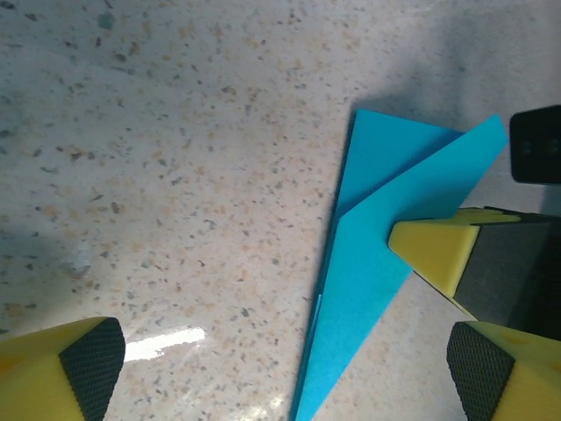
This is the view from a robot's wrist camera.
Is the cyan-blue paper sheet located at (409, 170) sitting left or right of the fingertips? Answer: My answer: right.
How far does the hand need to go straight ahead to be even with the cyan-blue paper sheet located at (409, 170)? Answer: 10.2 centimetres from the fingertips.
